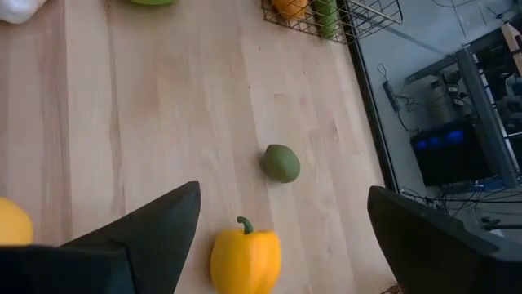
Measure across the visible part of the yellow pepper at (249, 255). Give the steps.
Actual span ≈ 7.9 cm
Opposite edges: (210, 255), (280, 255)
Span in pixels = 280 − 210 = 70 px
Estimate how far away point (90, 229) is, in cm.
26.1
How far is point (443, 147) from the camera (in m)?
2.22
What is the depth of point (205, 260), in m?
0.32
